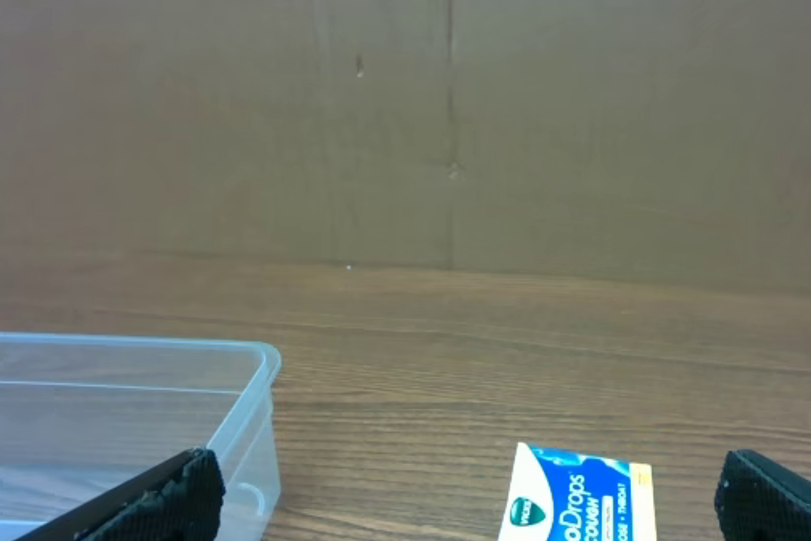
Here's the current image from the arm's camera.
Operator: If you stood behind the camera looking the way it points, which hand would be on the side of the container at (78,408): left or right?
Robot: left
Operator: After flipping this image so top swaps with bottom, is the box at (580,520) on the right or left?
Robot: right
